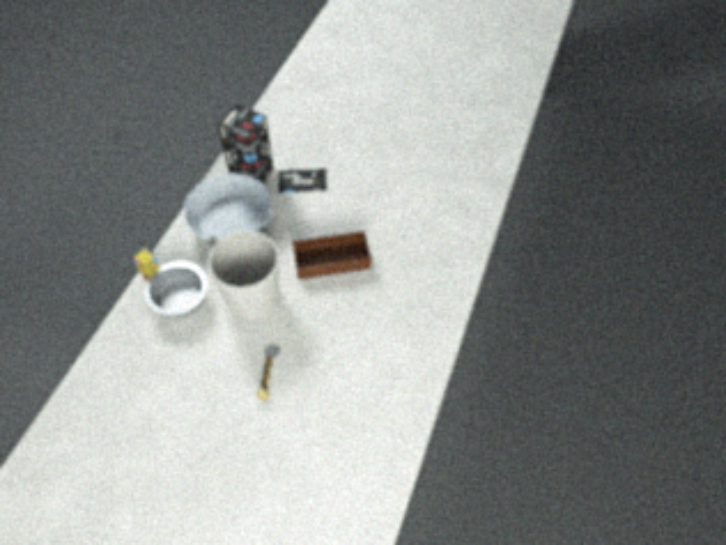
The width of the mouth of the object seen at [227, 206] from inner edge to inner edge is 13.8 cm.
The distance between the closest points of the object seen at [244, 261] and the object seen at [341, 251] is 2.9 cm.
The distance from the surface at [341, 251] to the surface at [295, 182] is 16.8 cm.
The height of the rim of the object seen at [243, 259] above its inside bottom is 9.2 cm.
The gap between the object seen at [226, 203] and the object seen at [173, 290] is 4.7 cm.
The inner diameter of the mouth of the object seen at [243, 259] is 9.3 cm.
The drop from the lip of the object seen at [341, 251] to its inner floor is 2.8 cm.
